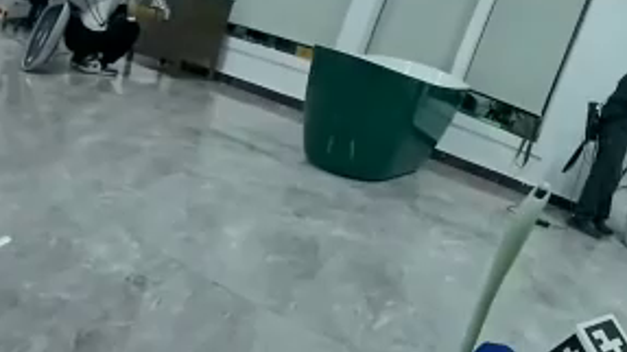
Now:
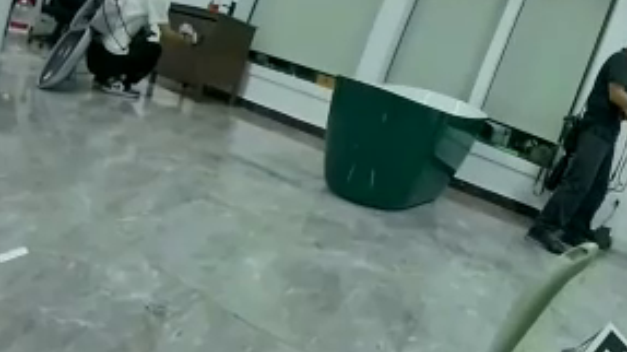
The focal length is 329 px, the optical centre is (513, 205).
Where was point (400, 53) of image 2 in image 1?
[381, 23]
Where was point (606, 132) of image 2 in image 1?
moved
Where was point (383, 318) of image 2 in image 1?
[361, 283]
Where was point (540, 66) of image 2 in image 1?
[524, 37]
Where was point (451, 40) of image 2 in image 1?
[433, 10]
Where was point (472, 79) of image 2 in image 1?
[455, 50]
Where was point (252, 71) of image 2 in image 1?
[230, 44]
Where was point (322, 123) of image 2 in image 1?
[300, 95]
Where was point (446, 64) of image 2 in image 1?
[428, 34]
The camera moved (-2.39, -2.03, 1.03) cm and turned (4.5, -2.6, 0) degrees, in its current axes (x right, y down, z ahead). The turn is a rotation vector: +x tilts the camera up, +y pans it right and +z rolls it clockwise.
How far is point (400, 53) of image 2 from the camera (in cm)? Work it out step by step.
In image 1: (381, 23)
Lens distortion: too large to triangulate
Depth by eye ≈ 269.6 cm
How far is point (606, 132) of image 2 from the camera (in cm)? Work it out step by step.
In image 1: it moved, so can't triangulate
Depth by eye ≈ 201.0 cm
